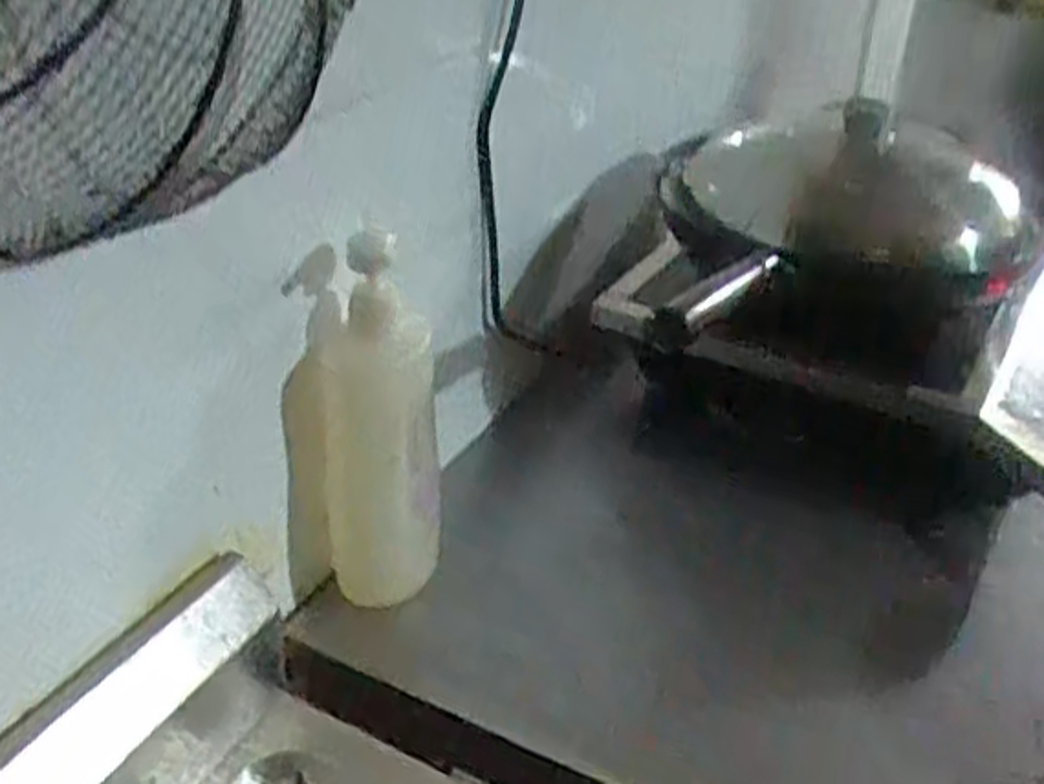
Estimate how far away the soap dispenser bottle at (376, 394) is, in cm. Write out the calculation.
Opposite edges: (383, 230), (383, 608)
True size ≈ 25.9 cm
Size in pixels = 608 - 230 = 378 px
Focal length ≈ 1090 px
Distance from the camera = focal length × true size / size in pixels = 1090 × 25.9 / 378 = 74.7 cm
